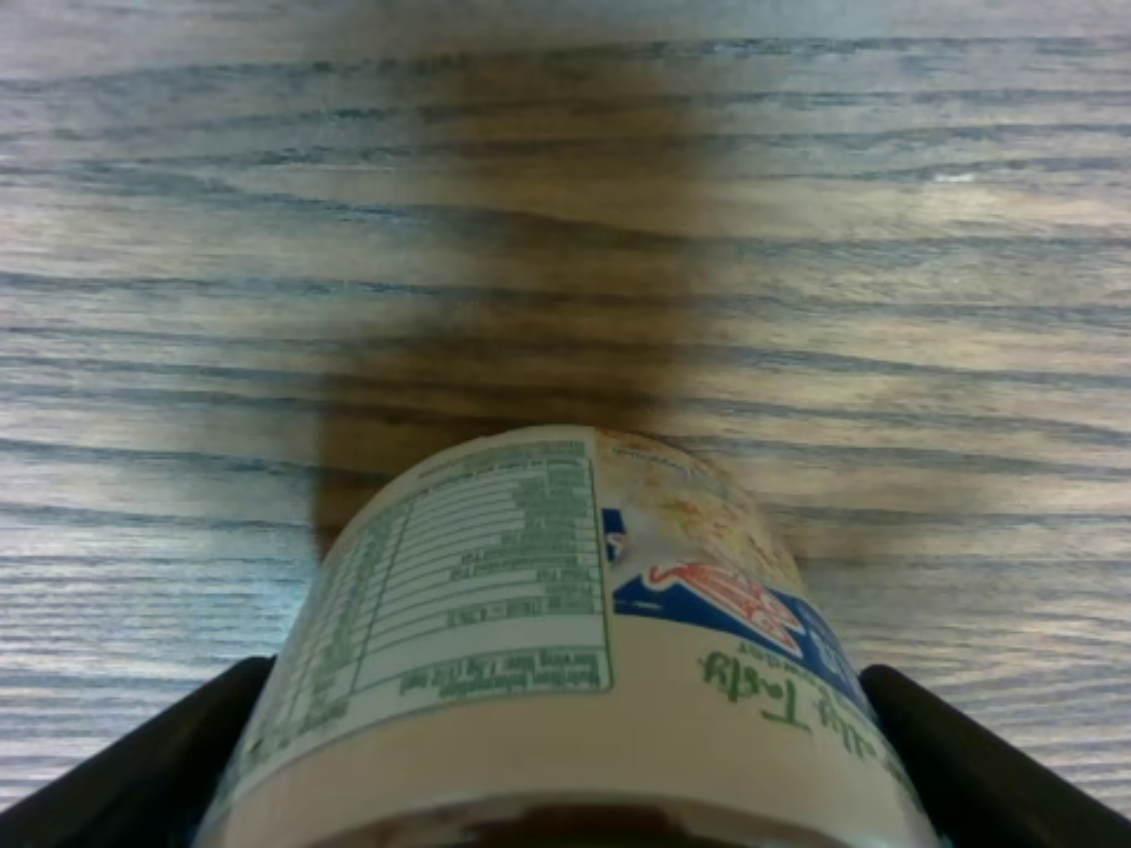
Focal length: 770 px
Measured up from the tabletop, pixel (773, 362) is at 0 millimetres.
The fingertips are 17 millimetres off the tabletop.
